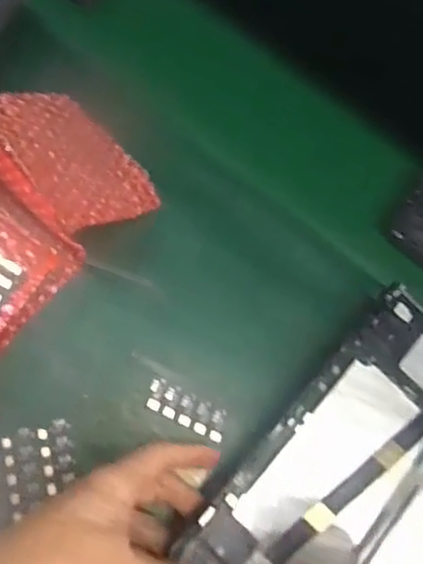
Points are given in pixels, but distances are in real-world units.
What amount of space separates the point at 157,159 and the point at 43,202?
0.845 ft

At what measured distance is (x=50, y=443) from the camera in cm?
47.4

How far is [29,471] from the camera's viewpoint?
1.538 ft

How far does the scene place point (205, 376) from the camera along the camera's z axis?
0.673 metres

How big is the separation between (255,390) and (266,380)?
1.5 centimetres

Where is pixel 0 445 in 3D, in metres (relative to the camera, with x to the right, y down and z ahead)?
(-0.147, 0.112, 0.468)

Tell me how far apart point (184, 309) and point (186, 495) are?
260 mm

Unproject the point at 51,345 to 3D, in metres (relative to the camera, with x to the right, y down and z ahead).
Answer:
(-0.122, 0.048, 0.505)

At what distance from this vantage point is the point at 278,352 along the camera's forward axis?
2.134ft

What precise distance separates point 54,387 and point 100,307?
69mm

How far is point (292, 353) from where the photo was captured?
645mm

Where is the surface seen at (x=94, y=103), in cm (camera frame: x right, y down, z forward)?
(-12.1, -18.5, 66.5)

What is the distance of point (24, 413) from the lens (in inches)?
19.65

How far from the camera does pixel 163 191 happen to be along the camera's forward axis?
0.688 m

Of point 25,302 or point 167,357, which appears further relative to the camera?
point 167,357

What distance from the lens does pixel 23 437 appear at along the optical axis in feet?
1.549

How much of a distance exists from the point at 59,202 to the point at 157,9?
30.0cm

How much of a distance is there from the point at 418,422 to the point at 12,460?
277 mm

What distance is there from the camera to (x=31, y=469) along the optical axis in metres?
0.470
